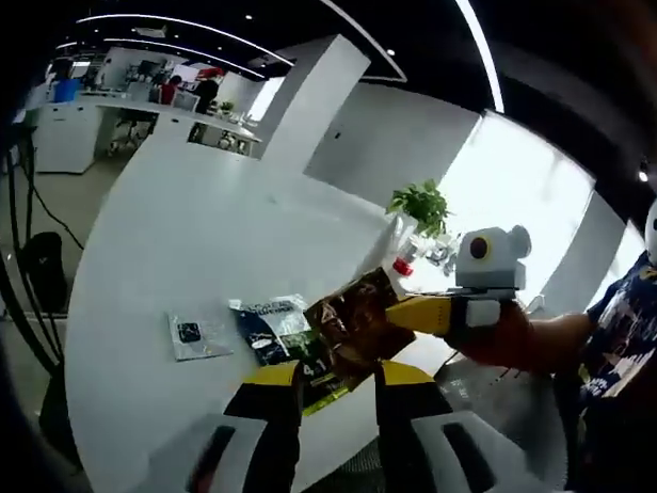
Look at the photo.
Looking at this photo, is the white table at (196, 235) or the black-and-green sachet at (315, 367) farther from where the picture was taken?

The more distant is the white table.

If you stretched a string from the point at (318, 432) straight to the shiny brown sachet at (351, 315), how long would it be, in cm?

About 13.8 cm apart.

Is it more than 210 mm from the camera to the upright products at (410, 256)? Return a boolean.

true

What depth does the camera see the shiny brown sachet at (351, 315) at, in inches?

That's 5.6 in.

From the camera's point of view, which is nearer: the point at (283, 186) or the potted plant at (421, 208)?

The closer one is the point at (283, 186).

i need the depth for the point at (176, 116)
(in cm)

147.7 cm from the camera.

